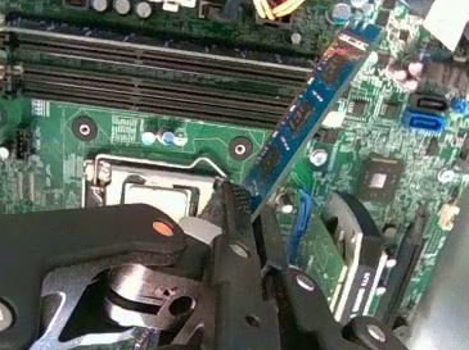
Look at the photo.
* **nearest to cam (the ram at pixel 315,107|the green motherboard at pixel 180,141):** the ram
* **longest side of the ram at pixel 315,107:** 0.061 meters
